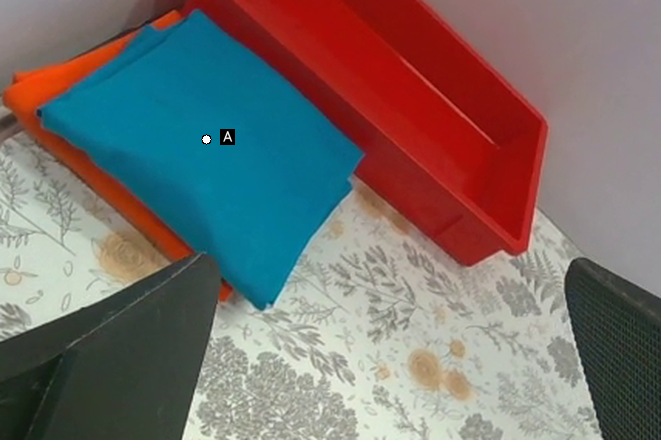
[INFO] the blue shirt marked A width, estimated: 207 millimetres
